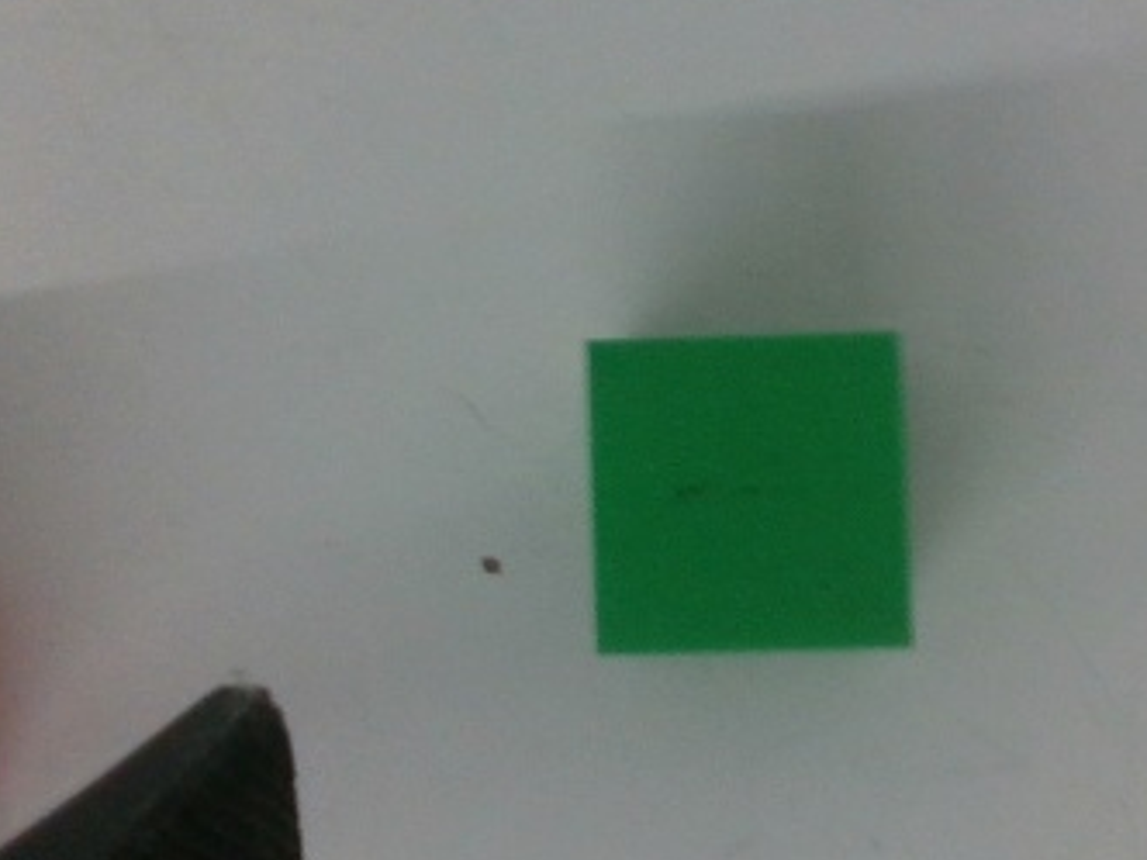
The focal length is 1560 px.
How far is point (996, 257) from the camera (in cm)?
29.4
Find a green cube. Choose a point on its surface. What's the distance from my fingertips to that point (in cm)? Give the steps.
Where the fingertips would meet: pixel (768, 817), depth ~ 11.9 cm
Green cube: pixel (751, 495), depth ~ 24.5 cm
Forward = object depth - fingertip depth = 24.5 - 11.9 = 12.6 cm
Right of the fingertips ~ 0.4 cm
Down from the fingertips ~ -1.7 cm
Straight-line distance = sqrt(forward**2 + right**2 + down**2) = sqrt(12.6**2 + 0.4**2 + (-1.7)**2) = 12.7 cm
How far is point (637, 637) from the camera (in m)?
0.246
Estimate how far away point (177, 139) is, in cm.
29.9
